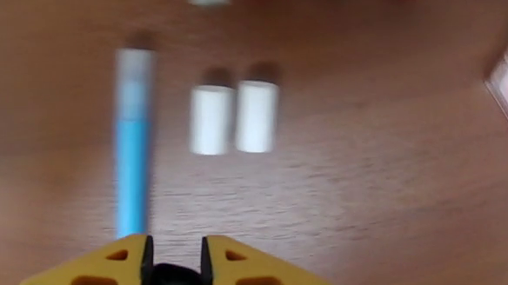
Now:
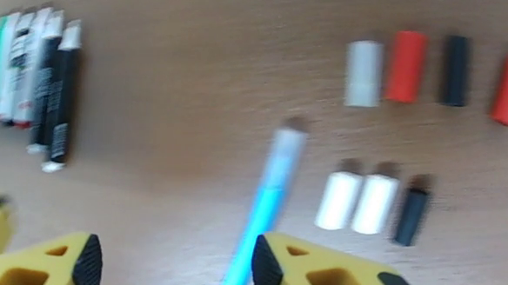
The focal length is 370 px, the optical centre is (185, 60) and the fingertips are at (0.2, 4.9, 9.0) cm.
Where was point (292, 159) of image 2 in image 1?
[145, 82]
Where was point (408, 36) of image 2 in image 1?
out of view
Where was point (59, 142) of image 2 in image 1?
out of view
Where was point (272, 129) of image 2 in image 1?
[114, 53]
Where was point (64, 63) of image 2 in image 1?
out of view
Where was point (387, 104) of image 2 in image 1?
out of view
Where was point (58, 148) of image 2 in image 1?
out of view
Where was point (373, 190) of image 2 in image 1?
[250, 101]
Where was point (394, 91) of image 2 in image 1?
out of view
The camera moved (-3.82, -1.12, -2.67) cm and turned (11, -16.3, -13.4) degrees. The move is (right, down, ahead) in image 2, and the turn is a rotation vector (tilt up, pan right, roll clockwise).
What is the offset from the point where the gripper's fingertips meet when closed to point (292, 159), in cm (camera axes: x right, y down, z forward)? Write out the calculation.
In image 1: (145, 82)
Lens distortion: too large to triangulate
Estimated depth ≈ 20.7 cm
Right of the camera ≈ 6.4 cm
Down from the camera ≈ 5.9 cm
From the fingertips = (right, down, depth) − fingertips = (6.4, 5.9, 20.7) − (0.2, 4.9, 9.0) = (6.2, 1.0, 11.7) cm
Between the fingers? no
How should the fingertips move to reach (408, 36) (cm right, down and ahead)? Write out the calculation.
In image 1: out of view, so can't triangulate
Estimated depth ≈ 17.3 cm
Right of the camera ≈ 12.2 cm
Down from the camera ≈ -1.4 cm
From the fingertips = (right, down, depth) − fingertips = (12.2, -1.4, 17.3) − (0.2, 4.9, 9.0) = (12.0, -6.3, 8.3) cm
Between the fingers? no
